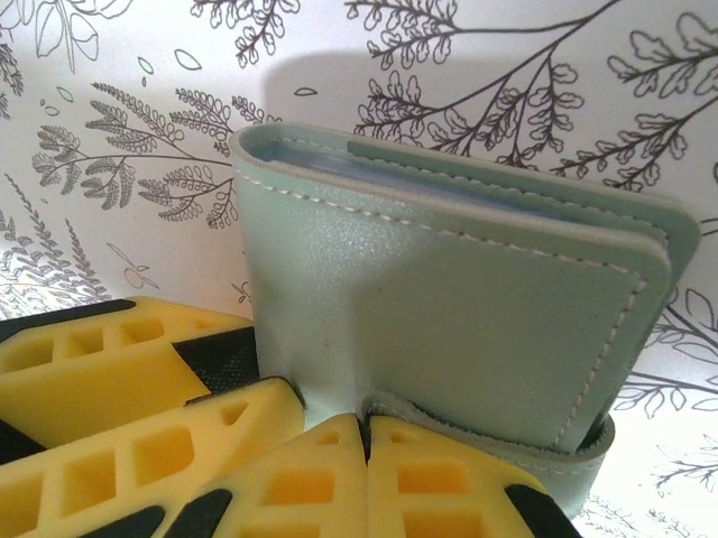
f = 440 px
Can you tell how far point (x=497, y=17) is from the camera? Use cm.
6.3 cm
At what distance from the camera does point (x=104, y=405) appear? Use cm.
10.2 cm
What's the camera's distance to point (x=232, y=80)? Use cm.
8.9 cm
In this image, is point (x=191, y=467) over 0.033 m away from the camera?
Yes
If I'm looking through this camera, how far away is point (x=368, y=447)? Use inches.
3.0 in
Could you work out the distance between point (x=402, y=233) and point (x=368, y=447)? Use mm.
39 mm
